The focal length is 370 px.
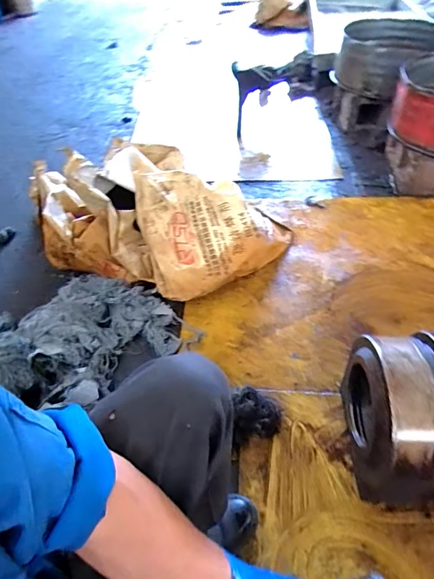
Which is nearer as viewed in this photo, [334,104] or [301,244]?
[301,244]

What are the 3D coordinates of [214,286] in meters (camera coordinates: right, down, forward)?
(-0.006, -0.010, 1.124)

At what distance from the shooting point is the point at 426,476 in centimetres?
64.4

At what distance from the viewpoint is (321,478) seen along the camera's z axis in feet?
2.682

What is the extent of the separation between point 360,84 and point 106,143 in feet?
4.397

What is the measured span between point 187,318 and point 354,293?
531 mm

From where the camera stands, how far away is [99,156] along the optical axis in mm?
1934

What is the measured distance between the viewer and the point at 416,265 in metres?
1.254

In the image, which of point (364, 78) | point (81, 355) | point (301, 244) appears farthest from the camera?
point (364, 78)

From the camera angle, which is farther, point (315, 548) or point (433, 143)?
point (433, 143)

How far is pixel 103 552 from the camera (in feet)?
1.198

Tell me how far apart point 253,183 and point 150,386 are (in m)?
1.327

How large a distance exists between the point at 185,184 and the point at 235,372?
583mm

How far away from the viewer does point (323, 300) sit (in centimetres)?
116.5

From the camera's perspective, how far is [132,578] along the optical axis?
368 mm

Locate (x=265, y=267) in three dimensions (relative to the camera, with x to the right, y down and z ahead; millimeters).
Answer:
(163, -74, 1251)

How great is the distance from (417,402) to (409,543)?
1.072ft

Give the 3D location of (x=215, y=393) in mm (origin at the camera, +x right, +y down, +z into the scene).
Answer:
(-2, 121, 435)

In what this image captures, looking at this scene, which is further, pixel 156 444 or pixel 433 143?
pixel 433 143

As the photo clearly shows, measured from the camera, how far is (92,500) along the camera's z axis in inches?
13.41

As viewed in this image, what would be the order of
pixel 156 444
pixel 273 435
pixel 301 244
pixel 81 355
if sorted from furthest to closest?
1. pixel 301 244
2. pixel 81 355
3. pixel 273 435
4. pixel 156 444

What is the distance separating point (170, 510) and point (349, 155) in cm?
177.8

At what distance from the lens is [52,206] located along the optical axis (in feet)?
3.611
